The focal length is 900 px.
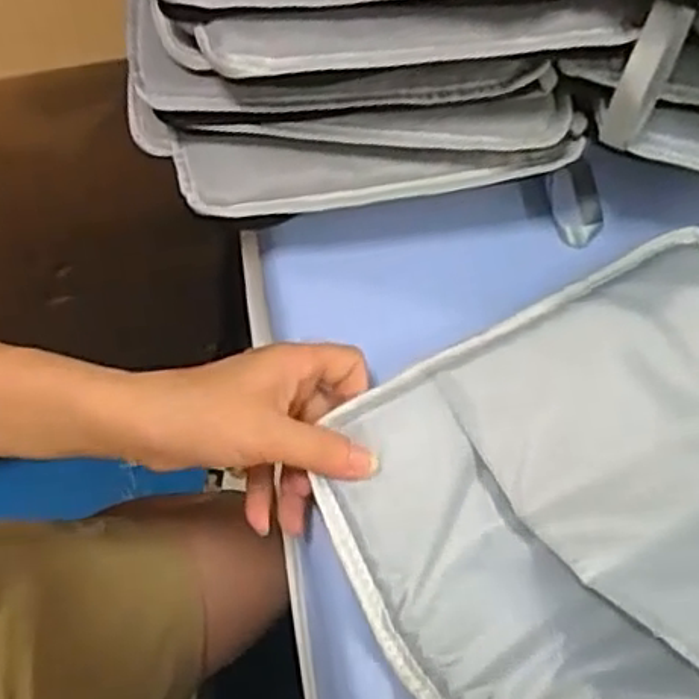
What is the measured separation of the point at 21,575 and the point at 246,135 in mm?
304

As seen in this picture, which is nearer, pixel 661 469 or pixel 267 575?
pixel 661 469

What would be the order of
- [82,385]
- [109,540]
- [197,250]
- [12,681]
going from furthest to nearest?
[197,250], [109,540], [12,681], [82,385]

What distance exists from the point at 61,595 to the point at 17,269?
0.350 metres

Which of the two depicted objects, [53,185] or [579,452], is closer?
[579,452]

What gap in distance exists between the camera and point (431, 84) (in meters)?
0.469

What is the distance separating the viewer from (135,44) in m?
0.471

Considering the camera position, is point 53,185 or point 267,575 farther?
point 53,185

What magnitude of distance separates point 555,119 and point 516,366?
13.3 cm

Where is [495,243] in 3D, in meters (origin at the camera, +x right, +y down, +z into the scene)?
(0.082, -0.061, 0.537)

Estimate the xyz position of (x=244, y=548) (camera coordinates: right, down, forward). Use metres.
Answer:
(-0.074, 0.139, 0.625)

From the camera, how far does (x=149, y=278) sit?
0.827m

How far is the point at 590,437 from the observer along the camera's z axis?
466 mm

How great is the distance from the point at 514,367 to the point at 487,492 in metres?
0.066

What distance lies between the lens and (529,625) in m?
0.422

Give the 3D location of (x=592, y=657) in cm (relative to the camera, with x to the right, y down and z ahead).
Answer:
(10.4, 13.5, 41.5)

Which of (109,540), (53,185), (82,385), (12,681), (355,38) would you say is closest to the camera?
(82,385)

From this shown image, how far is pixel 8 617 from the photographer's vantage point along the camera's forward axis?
523 millimetres

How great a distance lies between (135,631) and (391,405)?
25.7cm

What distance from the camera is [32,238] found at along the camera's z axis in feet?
2.489

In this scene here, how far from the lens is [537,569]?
435mm

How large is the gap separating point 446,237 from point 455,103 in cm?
8.4

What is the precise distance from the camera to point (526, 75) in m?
0.468
